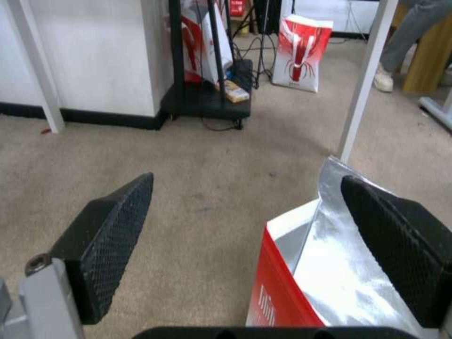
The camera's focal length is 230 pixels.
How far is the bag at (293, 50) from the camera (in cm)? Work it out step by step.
True size ≈ 26.2 cm
Opposite edges: (277, 47), (322, 56)
Size in pixels = √((322 − 277)² + (56 − 47)²) = 46 px
Depth = focal length × true size / size in pixels = 230 × 26.2 / 46 = 131.0 cm
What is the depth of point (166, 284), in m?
0.542
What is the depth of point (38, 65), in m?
0.891
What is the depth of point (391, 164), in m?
0.930
